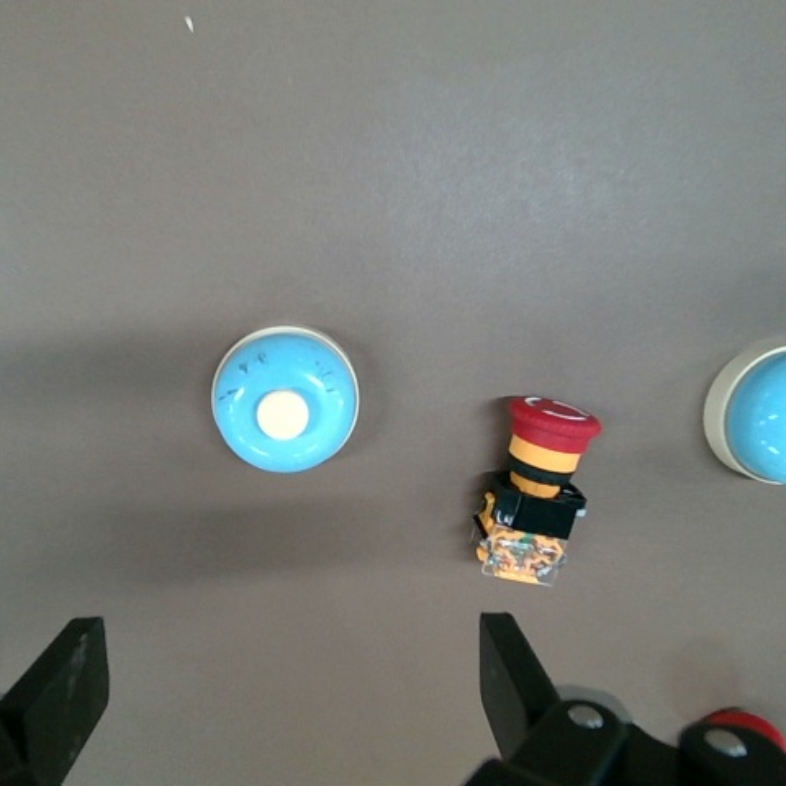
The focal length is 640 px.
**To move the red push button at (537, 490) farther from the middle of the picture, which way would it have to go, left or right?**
right

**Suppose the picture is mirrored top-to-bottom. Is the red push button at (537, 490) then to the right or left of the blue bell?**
right

